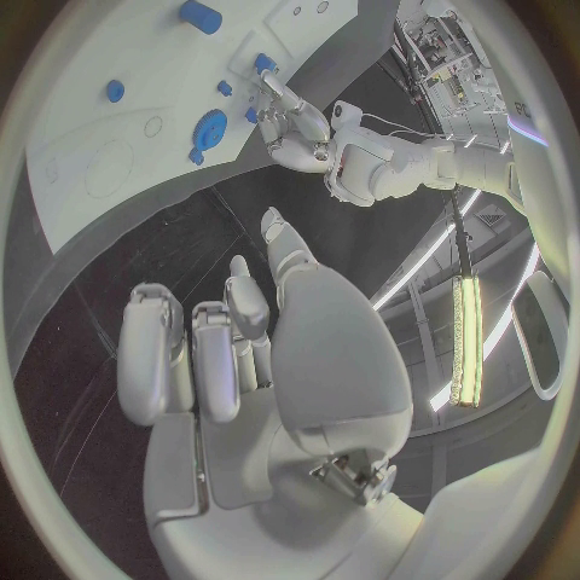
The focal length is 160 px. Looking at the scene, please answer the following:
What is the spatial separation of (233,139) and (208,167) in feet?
0.236

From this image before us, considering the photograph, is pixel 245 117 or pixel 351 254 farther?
pixel 351 254

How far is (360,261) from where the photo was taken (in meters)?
1.131

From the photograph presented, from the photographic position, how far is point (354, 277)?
1.179 metres

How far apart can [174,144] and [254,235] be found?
0.857 meters

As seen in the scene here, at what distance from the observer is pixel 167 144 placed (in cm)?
15.4

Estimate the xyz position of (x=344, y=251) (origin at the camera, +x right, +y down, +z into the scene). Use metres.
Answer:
(0.426, -0.211, 1.098)

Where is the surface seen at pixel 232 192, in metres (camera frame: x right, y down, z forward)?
(-0.317, -0.472, 0.902)

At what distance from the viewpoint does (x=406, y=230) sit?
1032 mm

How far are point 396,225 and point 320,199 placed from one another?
620 millimetres

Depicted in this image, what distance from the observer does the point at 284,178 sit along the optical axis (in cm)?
88.8

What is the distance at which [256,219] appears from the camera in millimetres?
976

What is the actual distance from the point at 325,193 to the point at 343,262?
0.416m

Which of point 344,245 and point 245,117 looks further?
point 344,245

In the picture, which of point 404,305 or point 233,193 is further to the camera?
point 404,305

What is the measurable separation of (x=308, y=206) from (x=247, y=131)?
2.378 feet

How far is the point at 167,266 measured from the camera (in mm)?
653

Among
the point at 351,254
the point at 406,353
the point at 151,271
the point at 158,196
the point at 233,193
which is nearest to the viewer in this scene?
the point at 158,196

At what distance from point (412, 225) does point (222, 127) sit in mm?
1385

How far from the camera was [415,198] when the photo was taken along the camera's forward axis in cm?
93.2

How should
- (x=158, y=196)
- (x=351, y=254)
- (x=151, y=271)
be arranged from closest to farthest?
(x=158, y=196), (x=151, y=271), (x=351, y=254)

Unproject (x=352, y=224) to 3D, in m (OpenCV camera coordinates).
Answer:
(0.457, -0.353, 1.018)

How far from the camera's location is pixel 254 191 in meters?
0.912
